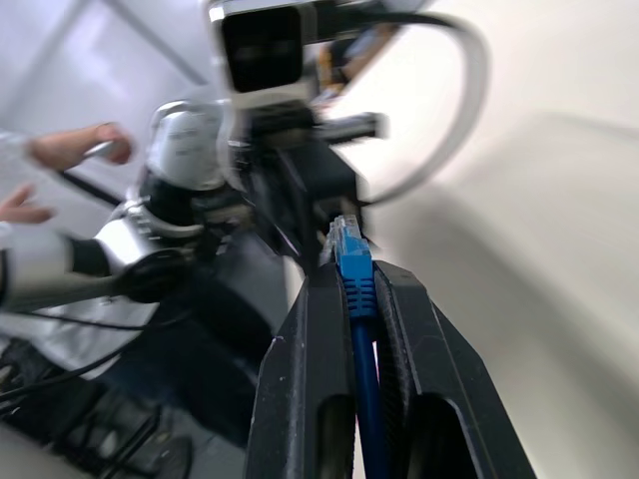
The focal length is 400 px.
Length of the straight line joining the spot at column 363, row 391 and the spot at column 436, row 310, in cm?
Roughly 2.0 cm in a straight line.
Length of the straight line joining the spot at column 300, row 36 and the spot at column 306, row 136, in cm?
Roughly 4.5 cm in a straight line.
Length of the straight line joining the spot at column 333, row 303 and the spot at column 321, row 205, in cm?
Roughly 8.3 cm in a straight line.
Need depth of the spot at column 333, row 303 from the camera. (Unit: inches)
Maybe 2.9 in.
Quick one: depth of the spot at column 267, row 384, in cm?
Roughly 6.1 cm from the viewpoint.
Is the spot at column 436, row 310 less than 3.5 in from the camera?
yes
